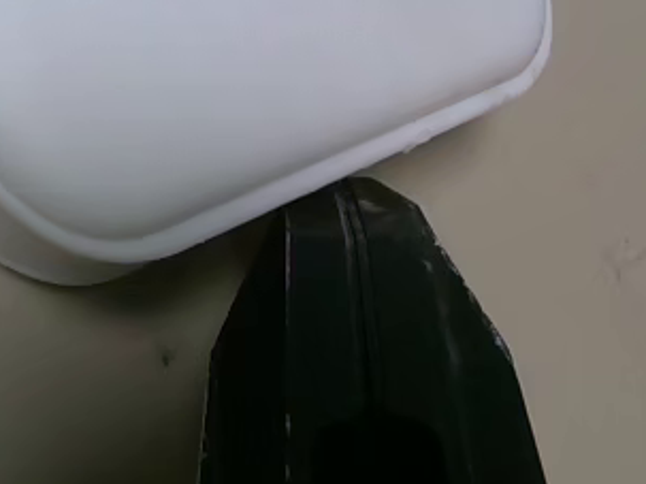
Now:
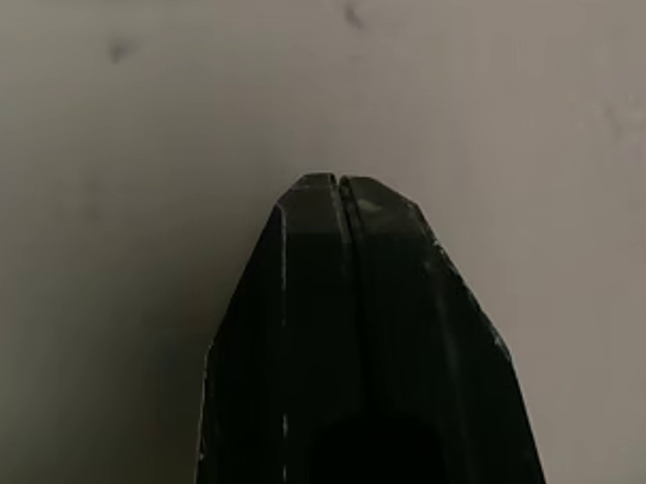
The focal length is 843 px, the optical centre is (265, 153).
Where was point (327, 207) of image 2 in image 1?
on the gripper
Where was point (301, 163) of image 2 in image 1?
hidden
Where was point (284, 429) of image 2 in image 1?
on the gripper
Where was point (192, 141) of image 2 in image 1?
hidden
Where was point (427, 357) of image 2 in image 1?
on the gripper
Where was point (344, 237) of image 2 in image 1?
on the gripper
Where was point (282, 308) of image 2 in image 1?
on the gripper
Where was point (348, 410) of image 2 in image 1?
on the gripper
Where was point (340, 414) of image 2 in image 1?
on the gripper
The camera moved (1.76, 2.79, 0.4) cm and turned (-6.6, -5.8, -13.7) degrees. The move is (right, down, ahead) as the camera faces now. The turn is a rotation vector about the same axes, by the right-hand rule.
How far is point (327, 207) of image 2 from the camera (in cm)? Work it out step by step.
Same point in image 1: it moves with the camera, so can't triangulate
Depth: about 10.2 cm
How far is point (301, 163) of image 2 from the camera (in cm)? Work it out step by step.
Same point in image 1: hidden, so can't triangulate
Depth: about 11.5 cm
